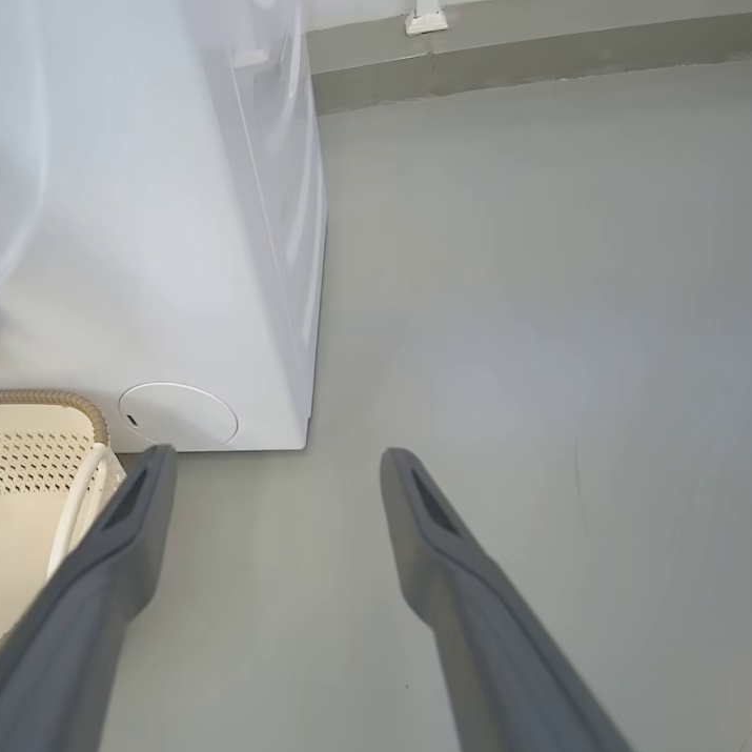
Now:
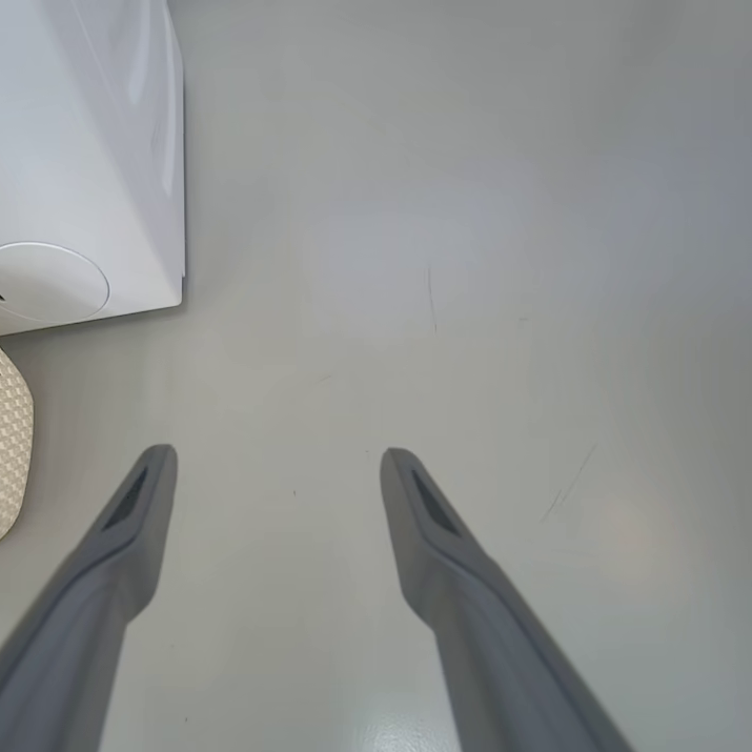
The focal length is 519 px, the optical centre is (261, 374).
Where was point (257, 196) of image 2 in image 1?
[388, 342]
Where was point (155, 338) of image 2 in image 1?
[271, 479]
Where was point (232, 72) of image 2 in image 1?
[371, 216]
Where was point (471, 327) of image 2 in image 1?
[627, 525]
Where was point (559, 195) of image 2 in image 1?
[730, 382]
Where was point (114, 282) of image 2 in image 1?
[243, 421]
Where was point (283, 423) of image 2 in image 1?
[402, 604]
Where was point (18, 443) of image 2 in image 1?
hidden
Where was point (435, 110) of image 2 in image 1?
[584, 273]
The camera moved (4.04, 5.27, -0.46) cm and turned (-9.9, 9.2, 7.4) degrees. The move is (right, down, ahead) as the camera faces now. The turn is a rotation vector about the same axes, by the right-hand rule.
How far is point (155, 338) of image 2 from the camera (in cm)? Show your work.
Same point in image 1: (271, 479)
Lens distortion: small
With the camera's turn undone = (271, 479) rotated by (9.9, -9.2, -7.4) degrees = (195, 392)
Shift in y = 392 - 338 = 54 px
Pixels from centre = 392 - 374 = 18 px
Depth = (focal length * move down - pixels from centre * move ahead) / shift = (519 * 5.27 - 18 * (-0.46)) / 54 = (2735.13 - (-8.28)) / 54 = 2743.41 / 54 = 50.8 cm
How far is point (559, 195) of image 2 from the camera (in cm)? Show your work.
Same point in image 1: (730, 382)
Lens distortion: too large to triangulate
Estimated depth: about 50.8 cm
